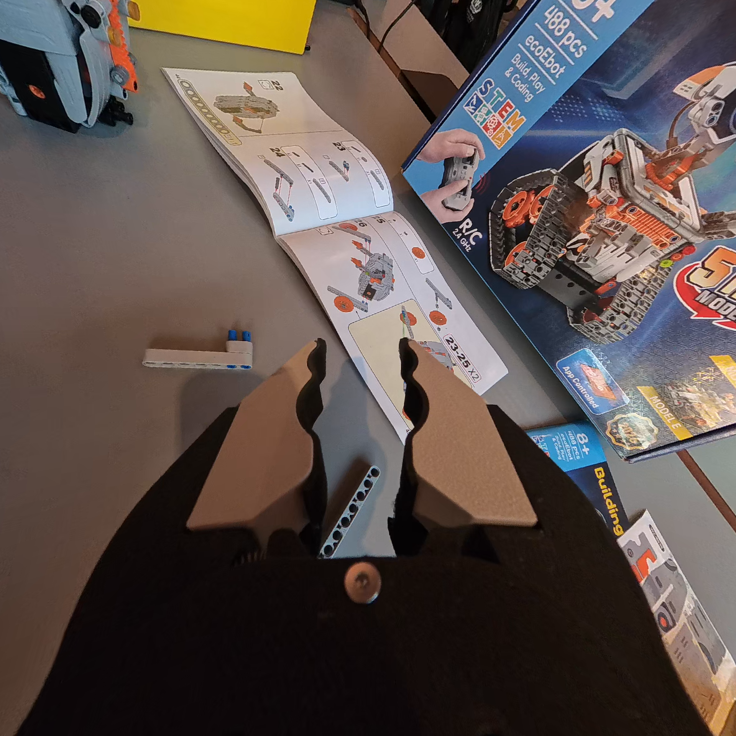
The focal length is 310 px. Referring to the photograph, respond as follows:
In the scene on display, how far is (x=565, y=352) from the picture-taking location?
0.251 meters

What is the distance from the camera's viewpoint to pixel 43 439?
14.3 cm

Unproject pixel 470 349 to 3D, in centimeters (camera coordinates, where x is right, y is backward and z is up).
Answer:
(8.8, -26.5, 1.6)

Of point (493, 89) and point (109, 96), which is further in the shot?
point (493, 89)

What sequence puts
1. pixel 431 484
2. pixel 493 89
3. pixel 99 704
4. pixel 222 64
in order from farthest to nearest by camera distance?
pixel 222 64
pixel 493 89
pixel 431 484
pixel 99 704

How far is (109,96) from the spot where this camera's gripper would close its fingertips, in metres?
0.239

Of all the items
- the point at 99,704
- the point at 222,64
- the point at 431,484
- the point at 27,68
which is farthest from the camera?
the point at 222,64

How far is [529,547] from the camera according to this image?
0.059 metres

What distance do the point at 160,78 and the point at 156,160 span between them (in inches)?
3.70

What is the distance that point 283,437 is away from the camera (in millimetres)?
82

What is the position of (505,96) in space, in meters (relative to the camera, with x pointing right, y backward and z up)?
(0.103, -0.231, 0.203)

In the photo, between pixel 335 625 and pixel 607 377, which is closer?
pixel 335 625

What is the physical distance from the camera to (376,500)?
18.9 centimetres

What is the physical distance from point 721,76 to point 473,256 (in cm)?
16.0

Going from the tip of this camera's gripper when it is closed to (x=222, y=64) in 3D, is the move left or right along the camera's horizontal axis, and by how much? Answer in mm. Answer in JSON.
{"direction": "left", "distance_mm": 133}

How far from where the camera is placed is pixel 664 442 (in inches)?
9.11

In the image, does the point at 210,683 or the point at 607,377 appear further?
the point at 607,377

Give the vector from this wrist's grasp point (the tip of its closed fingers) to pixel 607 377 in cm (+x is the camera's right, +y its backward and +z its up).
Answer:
(18.7, -8.7, -2.0)

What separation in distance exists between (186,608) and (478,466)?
2.46 inches

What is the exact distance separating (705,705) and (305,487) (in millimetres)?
360

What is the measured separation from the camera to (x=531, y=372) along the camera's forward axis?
0.284 m

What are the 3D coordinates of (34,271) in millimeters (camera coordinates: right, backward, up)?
(-181, -168, 52)

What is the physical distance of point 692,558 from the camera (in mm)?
270

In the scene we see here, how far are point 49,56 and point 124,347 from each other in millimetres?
165

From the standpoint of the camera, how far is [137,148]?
0.220 meters

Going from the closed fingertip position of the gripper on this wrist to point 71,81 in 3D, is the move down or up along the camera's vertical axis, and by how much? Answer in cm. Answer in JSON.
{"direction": "up", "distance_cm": 15.4}

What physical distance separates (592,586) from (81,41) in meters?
0.304
